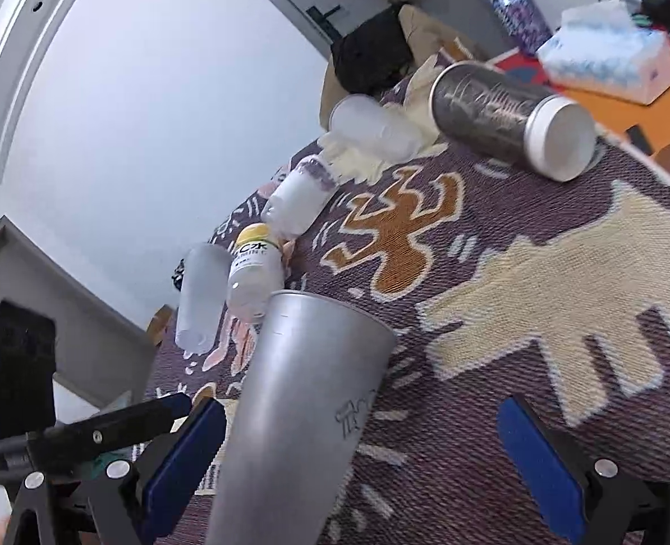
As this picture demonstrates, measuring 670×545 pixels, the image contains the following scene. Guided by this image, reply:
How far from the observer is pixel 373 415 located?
202mm

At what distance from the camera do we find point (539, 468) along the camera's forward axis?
7.2 cm

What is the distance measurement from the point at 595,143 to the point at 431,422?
0.752 ft

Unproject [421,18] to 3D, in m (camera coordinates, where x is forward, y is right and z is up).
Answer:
(0.716, 0.212, 0.682)

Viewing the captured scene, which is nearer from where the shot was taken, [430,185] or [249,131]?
[430,185]

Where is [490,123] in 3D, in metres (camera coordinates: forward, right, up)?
(0.223, 0.114, 0.114)

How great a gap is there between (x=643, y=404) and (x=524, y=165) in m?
0.188

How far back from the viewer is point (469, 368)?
17.7 centimetres

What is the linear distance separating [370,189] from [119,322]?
2.832 meters

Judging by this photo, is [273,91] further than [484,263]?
Yes

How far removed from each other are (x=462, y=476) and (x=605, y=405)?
0.256 ft

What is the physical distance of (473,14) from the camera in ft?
4.228

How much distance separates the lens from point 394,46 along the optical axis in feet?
2.687

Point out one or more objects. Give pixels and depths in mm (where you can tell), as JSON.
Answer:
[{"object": "frosted plastic cup", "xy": [375, 130], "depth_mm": 412}, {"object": "frosted tube", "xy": [201, 298], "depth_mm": 453}, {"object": "white lid", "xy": [561, 139], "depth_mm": 182}, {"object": "tissue box", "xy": [613, 62]}]

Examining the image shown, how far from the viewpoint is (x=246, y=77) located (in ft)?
5.126

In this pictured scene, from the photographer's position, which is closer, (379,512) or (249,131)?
(379,512)

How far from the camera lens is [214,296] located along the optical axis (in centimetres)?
46.6

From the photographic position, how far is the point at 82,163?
1767 mm
